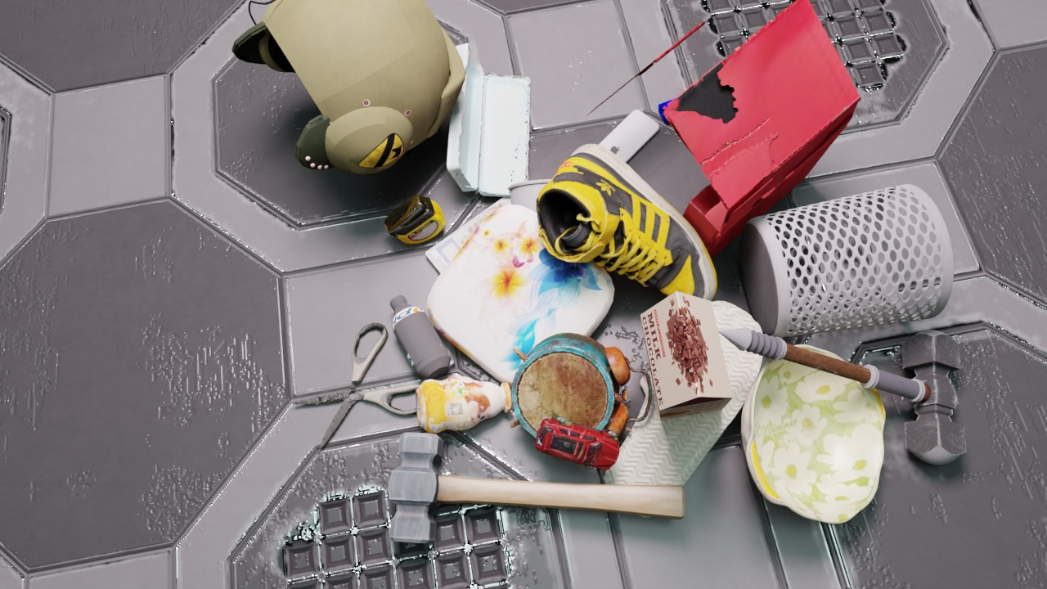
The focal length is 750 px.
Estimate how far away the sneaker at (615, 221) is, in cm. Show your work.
Edges: (562, 163), (710, 299)
Actual size across the view ≈ 22.9 cm
Apparent size = √((710 - 562)² + (299 - 163)²) = 201 px
Depth = focal length · actual size / apparent size = 750 · 22.9 / 201 = 85.4 cm
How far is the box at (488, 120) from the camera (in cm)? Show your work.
Edges: (470, 47), (461, 190)
Actual size across the view ≈ 19.1 cm
Apparent size = √((470 - 461)² + (190 - 47)²) = 143 px
Depth = focal length · actual size / apparent size = 750 · 19.1 / 143 = 100.2 cm
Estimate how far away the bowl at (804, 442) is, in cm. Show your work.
Edges: (815, 368), (815, 521)
Actual size across the view ≈ 16.7 cm
Apparent size = 521 - 368 = 153 px
Depth = focal length · actual size / apparent size = 750 · 16.7 / 153 = 81.9 cm
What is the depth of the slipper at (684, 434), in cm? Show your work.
Edges: (745, 310), (634, 485)
Actual size across the view ≈ 23.9 cm
Apparent size = √((745 - 634)² + (485 - 310)²) = 207 px
Depth = focal length · actual size / apparent size = 750 · 23.9 / 207 = 86.6 cm
